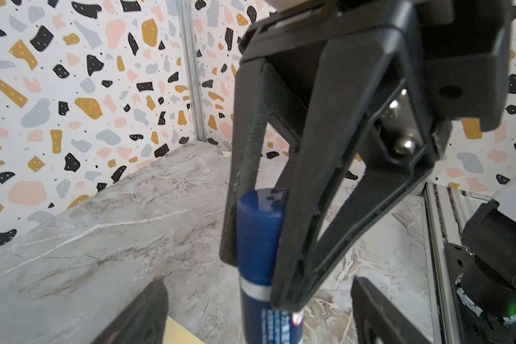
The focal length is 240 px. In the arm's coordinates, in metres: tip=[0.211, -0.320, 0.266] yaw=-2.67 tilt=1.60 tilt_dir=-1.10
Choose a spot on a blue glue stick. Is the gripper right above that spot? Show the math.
Blue glue stick: at (258, 229)
Where the gripper would land: (258, 297)
Offset right in the picture ~ 0.001 m
Offset up in the picture ~ 0.000 m
Picture right, in the arm's axes = (cos(yaw), sin(yaw)) = (cos(-2.67), sin(-2.67)) = (-0.891, -0.454)
Picture up, in the arm's axes = (-sin(yaw), cos(yaw)) = (0.454, -0.891)
Move = offset right * picture right + offset up * picture up = 0.001 * (-0.891, -0.454) + 0.000 * (0.454, -0.891) = (-0.001, 0.000) m
Goal = tip + move = (0.211, -0.320) + (-0.001, 0.000) = (0.210, -0.320) m
Distance to move = sqrt((-0.001)**2 + 0.000**2) = 0.001 m
Lined up (within 0.02 m)? 0.001 < 0.02, so yes
